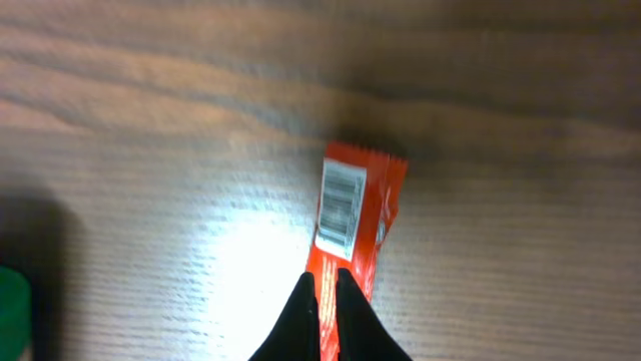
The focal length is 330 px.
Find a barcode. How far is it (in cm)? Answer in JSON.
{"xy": [344, 176], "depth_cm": 11.8}
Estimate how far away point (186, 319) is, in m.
0.14
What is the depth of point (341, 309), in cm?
7.1
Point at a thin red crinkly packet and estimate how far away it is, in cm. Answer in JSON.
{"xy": [364, 173], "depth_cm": 11.8}
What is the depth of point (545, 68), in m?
0.12
